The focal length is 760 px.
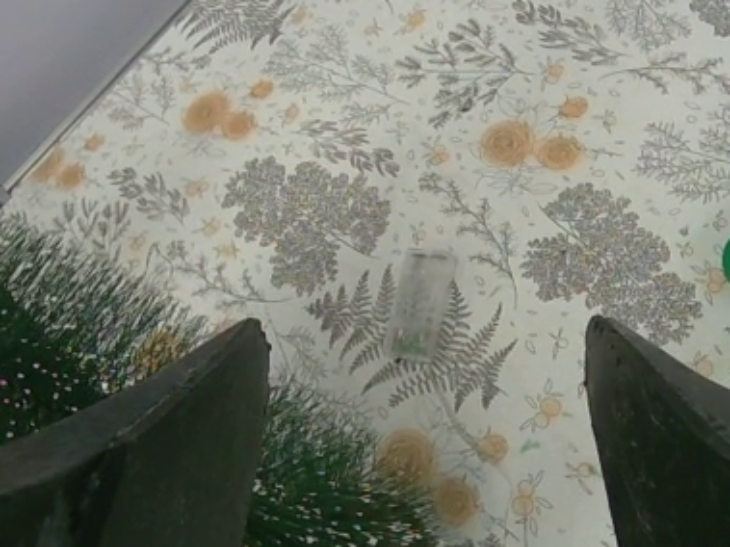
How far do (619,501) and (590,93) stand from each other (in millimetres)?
467

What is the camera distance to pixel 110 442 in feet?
0.289

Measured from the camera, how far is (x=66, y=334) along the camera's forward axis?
25.7cm

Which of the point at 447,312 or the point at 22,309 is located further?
the point at 447,312

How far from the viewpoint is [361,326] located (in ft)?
1.755

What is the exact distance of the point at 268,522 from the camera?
0.311 m

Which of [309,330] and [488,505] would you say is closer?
[488,505]

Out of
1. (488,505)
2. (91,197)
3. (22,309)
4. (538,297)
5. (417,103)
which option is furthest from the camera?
(91,197)

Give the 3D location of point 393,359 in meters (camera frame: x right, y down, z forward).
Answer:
(0.020, 0.057, 0.512)

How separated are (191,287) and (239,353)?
490mm

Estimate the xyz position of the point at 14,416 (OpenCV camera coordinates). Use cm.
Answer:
(-11.1, 4.5, 25.2)

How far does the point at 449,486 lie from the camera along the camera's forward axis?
468mm

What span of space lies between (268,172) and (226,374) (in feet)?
1.690

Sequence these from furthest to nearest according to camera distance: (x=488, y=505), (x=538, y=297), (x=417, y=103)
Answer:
(x=417, y=103) → (x=538, y=297) → (x=488, y=505)

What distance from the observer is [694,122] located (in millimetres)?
499

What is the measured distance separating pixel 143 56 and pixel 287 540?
564 millimetres

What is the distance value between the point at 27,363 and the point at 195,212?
1.285 ft

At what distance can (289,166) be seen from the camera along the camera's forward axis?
618mm

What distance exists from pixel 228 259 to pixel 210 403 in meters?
0.498

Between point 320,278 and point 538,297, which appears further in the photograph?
point 320,278

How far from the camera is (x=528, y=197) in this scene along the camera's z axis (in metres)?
0.525

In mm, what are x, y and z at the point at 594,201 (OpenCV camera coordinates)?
(157, -50, 505)

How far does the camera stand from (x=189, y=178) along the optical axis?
2.146 feet
